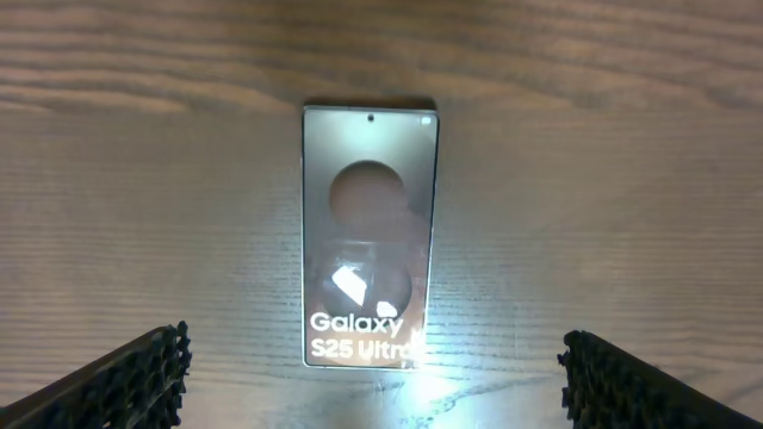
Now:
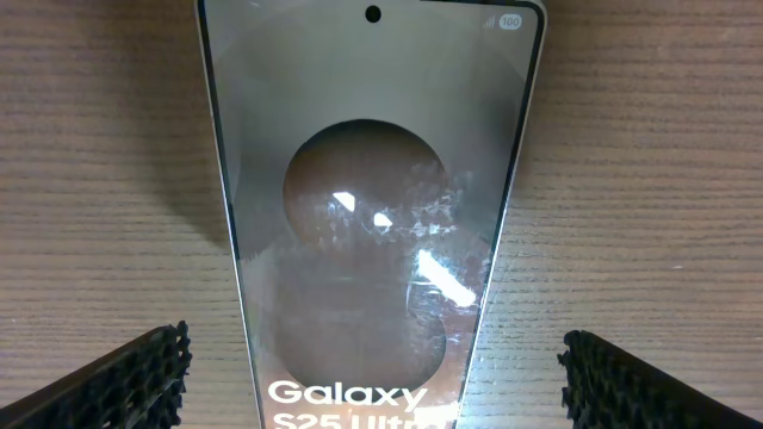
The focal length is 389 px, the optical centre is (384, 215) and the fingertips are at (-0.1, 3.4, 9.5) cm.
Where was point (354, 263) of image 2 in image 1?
[362, 235]
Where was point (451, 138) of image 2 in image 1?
[405, 170]
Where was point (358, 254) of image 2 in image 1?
[364, 230]
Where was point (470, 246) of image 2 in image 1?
[419, 223]
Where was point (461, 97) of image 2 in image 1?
[408, 151]
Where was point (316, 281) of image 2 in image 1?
[343, 246]
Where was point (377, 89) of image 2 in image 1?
[371, 149]
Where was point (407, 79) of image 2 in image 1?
[384, 144]
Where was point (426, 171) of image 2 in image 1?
[395, 184]
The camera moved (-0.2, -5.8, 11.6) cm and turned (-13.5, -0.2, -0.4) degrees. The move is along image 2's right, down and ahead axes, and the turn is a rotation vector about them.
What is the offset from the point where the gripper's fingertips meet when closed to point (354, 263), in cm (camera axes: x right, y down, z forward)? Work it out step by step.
Same point in image 1: (362, 235)
Lens distortion: small
With the camera's turn undone = (362, 235) rotated by (13.5, 0.2, 0.4) degrees = (363, 142)
Parallax in y = 142 − 263 = -121 px
Pixels from centre = 142 − 215 = -73 px
Depth = (focal length × move down − pixels from centre × move ahead) ÷ parallax = (389 × (-5.8) − (-73) × 11.6) ÷ (-121) = (-2256.2 − (-846.8)) ÷ (-121) = -1409.4 ÷ (-121) = 11.6 cm
Right of the camera = (x − centre x) × depth ÷ focal length = (354 − 384) × 11.6 ÷ 389 = -0.9 cm
Down from the camera = (y − centre y) × depth ÷ focal length = (263 − 215) × 11.6 ÷ 389 = 1.4 cm
Offset = (right, down, depth) − fingertips = (-0.9, 1.4, 11.6) − (-0.1, 3.4, 9.5) = (-0.8, -2.0, 2.1) cm
Between the fingers? no
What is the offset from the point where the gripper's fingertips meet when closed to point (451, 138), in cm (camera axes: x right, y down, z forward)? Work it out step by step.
Same point in image 1: (405, 170)
Lens distortion: small
With the camera's turn undone = (405, 170) rotated by (13.5, 0.2, 0.4) degrees = (408, 73)
Parallax in y = 73 − 138 = -65 px
Pixels from centre = 73 − 215 = -142 px
Depth = (focal length × move down − pixels from centre × move ahead) ÷ parallax = (389 × (-5.8) − (-142) × 11.6) ÷ (-65) = (-2256.2 − (-1647.2)) ÷ (-65) = -609 ÷ (-65) = 9.4 cm
Right of the camera = (x − centre x) × depth ÷ focal length = (451 − 384) × 9.4 ÷ 389 = 1.6 cm
Down from the camera = (y − centre y) × depth ÷ focal length = (138 − 215) × 9.4 ÷ 389 = -1.9 cm
Offset = (right, down, depth) − fingertips = (1.6, -1.9, 9.4) − (-0.1, 3.4, 9.5) = (1.7, -5.3, -0.1) cm
Between the fingers? no
